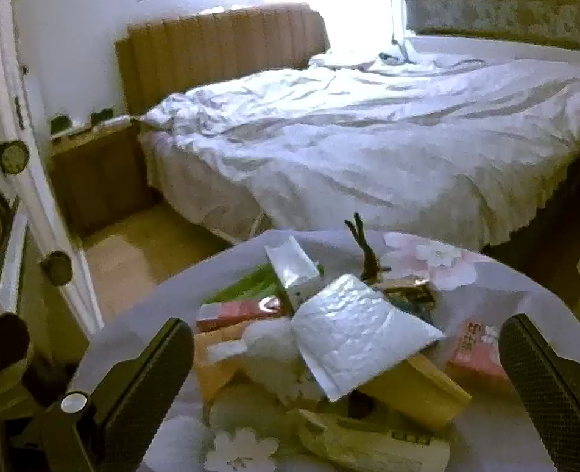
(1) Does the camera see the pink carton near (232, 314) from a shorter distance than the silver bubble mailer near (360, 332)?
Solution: No
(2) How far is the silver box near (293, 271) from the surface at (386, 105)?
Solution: Somewhere around 149.9 cm.
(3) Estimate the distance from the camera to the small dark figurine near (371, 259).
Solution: Depth: 43.6 cm.
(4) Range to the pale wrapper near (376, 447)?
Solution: Its depth is about 24.7 cm.
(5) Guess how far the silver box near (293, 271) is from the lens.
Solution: 36.9 cm.
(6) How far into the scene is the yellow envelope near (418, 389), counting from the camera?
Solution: 26.4 cm.
